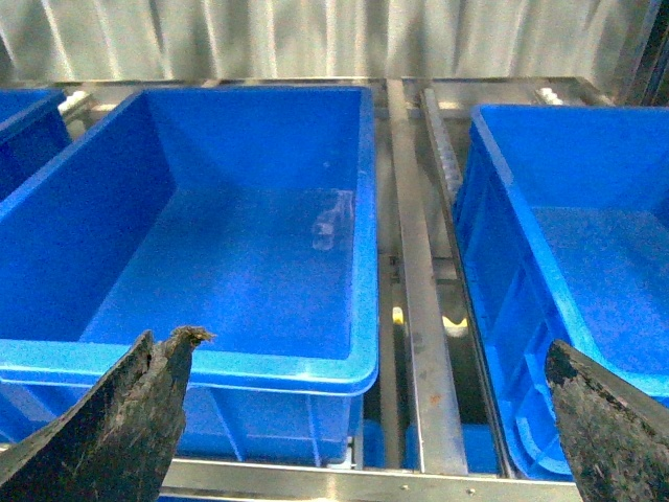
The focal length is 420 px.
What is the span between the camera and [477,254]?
1.695 ft

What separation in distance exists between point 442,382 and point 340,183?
412 mm

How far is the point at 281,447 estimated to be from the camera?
0.356 metres

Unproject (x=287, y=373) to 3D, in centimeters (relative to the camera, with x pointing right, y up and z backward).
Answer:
(-2.8, -7.1, -25.2)

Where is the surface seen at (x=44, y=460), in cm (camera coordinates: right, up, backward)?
(-4.4, -3.1, -6.3)

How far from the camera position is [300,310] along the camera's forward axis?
51.3 cm

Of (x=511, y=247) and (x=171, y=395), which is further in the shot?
(x=511, y=247)

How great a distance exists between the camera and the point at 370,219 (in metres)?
0.389

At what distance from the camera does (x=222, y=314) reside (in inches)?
19.98

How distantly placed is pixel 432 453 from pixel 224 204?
504 millimetres

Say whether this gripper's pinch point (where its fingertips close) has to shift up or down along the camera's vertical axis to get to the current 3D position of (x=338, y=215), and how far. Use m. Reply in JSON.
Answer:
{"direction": "up", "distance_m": 0.087}

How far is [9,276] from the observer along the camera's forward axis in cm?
38.5

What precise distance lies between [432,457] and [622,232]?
499mm

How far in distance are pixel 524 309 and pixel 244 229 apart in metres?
0.420

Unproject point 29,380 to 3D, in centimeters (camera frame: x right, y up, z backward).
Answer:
(-19.4, -7.9, -26.2)

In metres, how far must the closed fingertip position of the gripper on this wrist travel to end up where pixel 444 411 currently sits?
0.307

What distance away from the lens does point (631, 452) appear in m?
0.074

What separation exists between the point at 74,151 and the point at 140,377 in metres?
0.496

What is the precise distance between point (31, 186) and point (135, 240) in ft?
0.624

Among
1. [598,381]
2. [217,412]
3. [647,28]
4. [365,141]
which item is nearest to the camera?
[598,381]

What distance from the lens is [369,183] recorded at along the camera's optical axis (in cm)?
44.4

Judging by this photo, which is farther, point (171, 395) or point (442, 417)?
point (442, 417)

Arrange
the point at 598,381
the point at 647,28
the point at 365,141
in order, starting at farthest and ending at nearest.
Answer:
the point at 647,28
the point at 365,141
the point at 598,381

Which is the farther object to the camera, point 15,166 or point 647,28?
point 647,28

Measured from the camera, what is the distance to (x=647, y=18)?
0.894 m

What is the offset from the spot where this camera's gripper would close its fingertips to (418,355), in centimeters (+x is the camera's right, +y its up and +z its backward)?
(7.6, -7.7, -31.6)

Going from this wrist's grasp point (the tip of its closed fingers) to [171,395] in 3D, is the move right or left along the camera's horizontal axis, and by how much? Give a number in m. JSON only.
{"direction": "left", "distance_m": 0.044}
